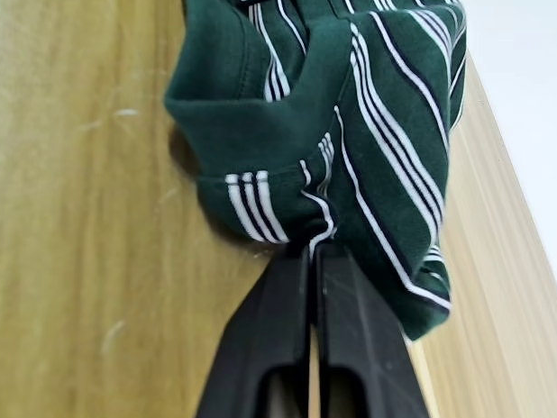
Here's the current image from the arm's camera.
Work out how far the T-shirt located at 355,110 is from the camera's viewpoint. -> 11 cm
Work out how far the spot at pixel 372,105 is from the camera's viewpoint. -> 11 cm
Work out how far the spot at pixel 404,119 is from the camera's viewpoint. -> 11 cm
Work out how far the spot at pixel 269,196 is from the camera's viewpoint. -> 9 cm
